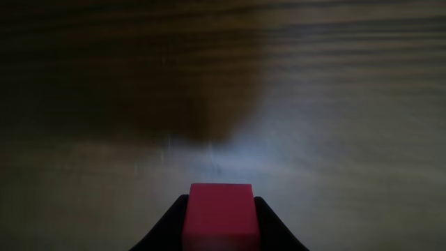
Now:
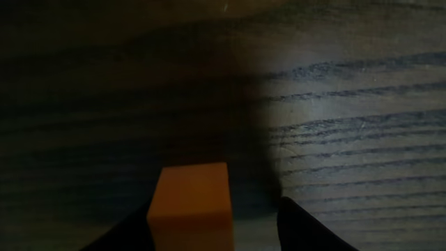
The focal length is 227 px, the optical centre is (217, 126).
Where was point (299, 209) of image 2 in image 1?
on the gripper
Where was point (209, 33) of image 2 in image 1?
out of view
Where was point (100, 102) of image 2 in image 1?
out of view
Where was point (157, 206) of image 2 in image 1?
on the gripper
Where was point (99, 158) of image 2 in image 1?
out of view
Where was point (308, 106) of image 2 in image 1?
out of view
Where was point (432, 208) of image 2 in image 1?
out of view
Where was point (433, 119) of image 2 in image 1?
out of view
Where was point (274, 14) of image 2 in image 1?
out of view
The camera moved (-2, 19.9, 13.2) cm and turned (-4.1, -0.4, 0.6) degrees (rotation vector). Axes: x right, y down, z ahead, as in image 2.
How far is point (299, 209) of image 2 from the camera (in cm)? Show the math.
Match in image 1: it moves with the camera, so can't triangulate
Depth ≈ 8.1 cm
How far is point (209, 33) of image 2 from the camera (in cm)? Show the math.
Match in image 1: out of view, so can't triangulate
Depth ≈ 7.2 cm
